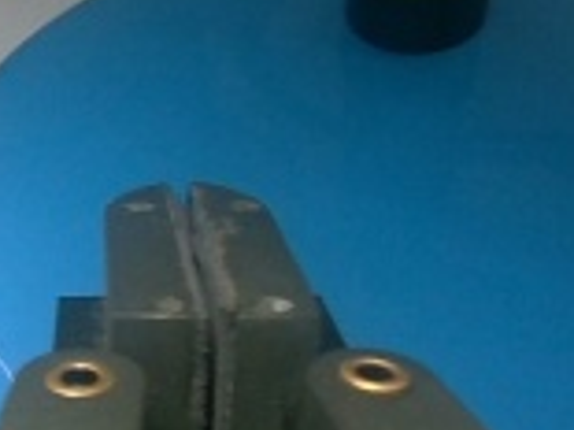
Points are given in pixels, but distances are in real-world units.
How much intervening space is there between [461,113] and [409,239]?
27 millimetres

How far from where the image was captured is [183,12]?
0.509ft

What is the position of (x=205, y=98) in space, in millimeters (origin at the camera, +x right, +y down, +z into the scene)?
(-15, -20, 141)

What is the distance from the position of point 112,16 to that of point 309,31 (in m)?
0.038

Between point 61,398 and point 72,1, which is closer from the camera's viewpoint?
point 61,398

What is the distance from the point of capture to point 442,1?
0.143 metres

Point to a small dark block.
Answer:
(72, 320)

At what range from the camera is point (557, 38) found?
150mm

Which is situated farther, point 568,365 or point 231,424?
point 568,365

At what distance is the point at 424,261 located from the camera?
0.398ft

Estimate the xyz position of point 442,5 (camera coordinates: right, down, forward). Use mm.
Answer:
(25, -35, 144)

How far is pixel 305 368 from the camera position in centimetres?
7.8

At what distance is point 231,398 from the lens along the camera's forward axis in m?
0.078

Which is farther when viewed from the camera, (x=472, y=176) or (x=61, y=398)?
(x=472, y=176)

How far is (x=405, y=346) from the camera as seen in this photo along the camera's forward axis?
11.3 centimetres

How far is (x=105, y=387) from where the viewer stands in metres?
0.069

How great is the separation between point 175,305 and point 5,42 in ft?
0.434
